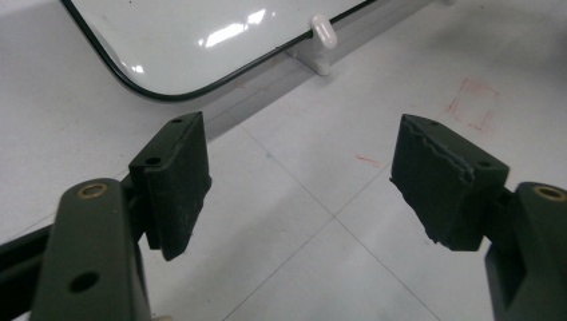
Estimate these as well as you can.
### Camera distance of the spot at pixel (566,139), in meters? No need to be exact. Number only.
0.19

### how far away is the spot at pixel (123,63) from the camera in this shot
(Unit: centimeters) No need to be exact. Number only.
13

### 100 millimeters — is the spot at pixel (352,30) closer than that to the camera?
no

